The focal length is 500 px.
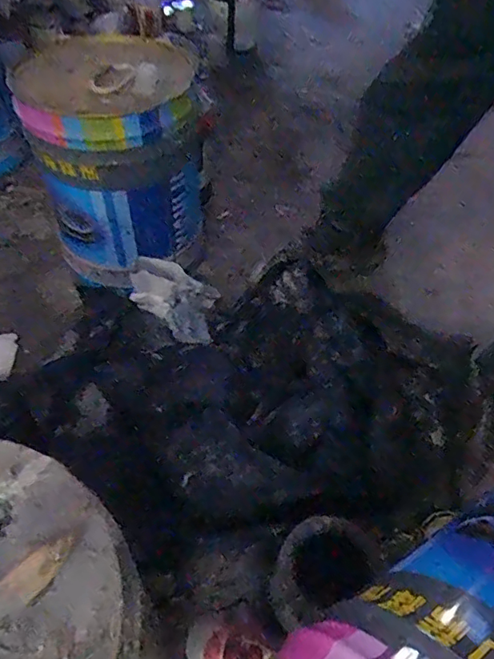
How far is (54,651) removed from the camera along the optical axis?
28.4cm

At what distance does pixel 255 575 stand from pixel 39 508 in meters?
0.377

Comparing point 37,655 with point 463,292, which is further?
point 463,292

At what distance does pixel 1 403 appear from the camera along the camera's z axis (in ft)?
2.265

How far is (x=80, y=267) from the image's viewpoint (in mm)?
905

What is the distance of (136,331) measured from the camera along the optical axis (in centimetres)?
81.4

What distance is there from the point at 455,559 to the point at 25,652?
28.9 centimetres

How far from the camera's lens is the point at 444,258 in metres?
0.928

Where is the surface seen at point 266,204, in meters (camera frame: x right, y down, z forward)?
(0.040, -0.259, 1.050)

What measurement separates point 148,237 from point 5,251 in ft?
1.269

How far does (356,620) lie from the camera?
332mm

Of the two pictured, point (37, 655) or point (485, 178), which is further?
point (485, 178)

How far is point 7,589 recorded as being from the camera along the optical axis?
0.914 ft

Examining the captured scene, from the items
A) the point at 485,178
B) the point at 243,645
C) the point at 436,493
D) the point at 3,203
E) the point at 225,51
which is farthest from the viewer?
the point at 225,51

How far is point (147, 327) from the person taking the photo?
82.1 cm

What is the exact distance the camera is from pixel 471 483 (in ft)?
2.206

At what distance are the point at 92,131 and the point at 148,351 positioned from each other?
32.1 cm

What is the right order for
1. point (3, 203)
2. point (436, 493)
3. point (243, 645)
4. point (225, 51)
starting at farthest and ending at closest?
point (225, 51) > point (3, 203) > point (436, 493) > point (243, 645)

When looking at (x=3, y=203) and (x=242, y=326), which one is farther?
(x=3, y=203)

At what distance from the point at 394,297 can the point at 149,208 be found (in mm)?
460

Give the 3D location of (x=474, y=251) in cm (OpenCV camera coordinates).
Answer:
(42.1, -14.4, 93.1)

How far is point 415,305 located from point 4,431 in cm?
70.8

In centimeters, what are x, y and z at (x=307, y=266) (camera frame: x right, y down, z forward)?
(9.9, -10.4, 83.1)
